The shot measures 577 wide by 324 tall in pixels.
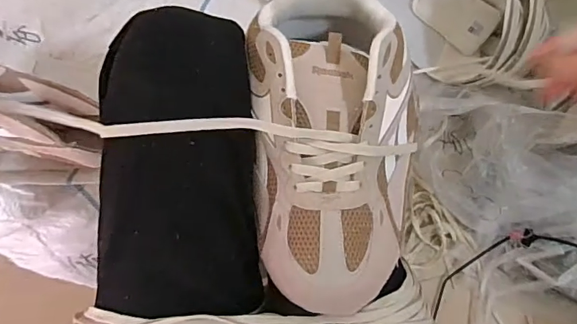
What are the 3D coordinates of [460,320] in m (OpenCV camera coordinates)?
(0.280, 0.255, 0.718)

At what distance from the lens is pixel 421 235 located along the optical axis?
719mm

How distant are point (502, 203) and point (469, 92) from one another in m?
0.177

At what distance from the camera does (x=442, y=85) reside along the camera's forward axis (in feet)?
2.299

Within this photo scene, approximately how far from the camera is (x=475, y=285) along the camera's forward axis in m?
0.715

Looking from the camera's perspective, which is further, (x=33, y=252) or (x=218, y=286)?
(x=33, y=252)

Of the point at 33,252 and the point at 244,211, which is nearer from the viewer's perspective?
the point at 244,211

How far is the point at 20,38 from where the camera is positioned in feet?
2.104

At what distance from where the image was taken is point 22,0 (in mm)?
637

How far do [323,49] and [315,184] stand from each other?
0.350 feet

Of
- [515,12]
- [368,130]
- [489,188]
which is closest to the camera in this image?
[368,130]

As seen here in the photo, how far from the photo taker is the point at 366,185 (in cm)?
34.8

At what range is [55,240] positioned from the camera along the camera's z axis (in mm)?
625

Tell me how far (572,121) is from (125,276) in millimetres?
586

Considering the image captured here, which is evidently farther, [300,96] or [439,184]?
[439,184]

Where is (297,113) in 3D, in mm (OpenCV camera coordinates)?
(8, -37, 339)

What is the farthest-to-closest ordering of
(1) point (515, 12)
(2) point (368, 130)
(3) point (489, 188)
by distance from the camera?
(3) point (489, 188) → (1) point (515, 12) → (2) point (368, 130)

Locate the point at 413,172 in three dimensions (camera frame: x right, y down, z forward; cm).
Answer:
(20.7, 1.6, 72.3)

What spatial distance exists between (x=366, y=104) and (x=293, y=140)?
0.060 m

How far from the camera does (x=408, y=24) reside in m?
0.726

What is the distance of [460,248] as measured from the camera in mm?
720

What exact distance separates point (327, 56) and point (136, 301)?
0.746 feet

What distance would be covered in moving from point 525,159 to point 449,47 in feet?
0.711
